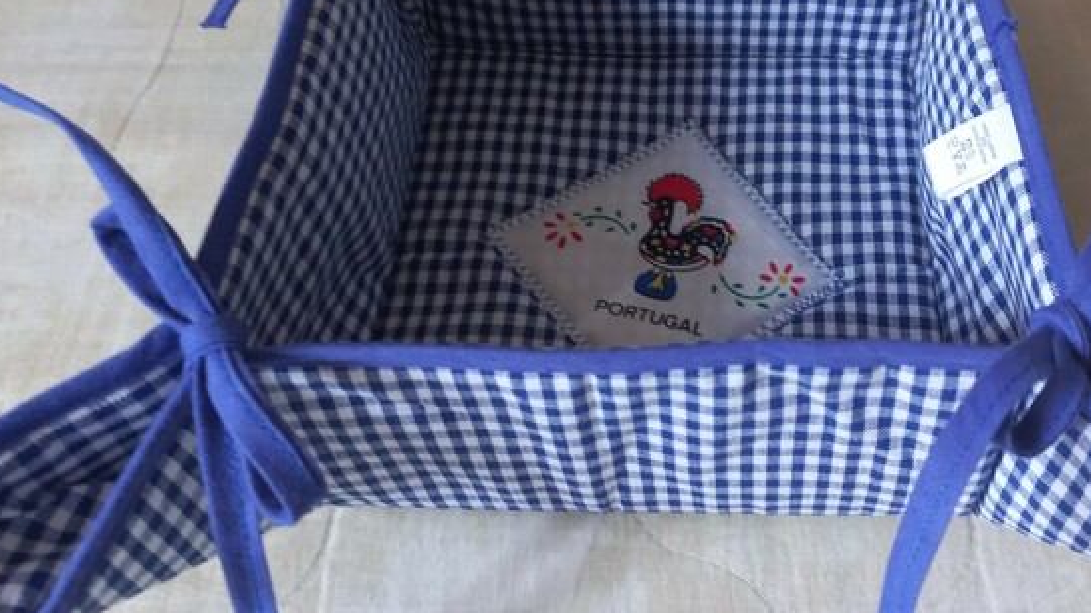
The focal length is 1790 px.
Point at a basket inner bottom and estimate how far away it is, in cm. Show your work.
Pixel: (623, 110)
Edge pixels: (409, 185), (917, 169)
Apparent span = sqrt((917 - 409)**2 + (185 - 169)**2) = 508 px
True span ~ 18.0 cm
Depth = focal length * true span / apparent span = 1790 * 18.0 / 508 = 63.4 cm
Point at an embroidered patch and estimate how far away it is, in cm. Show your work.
Pixel: (663, 250)
Edge pixels: (492, 239), (842, 282)
Apparent span = sqrt((842 - 492)**2 + (282 - 239)**2) = 353 px
True span ~ 12.1 cm
Depth = focal length * true span / apparent span = 1790 * 12.1 / 353 = 61.4 cm
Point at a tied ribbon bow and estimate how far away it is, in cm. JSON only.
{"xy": [1048, 364], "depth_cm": 46.5}
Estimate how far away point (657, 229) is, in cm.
62.2
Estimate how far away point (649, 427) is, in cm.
49.4
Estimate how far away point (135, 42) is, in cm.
67.8
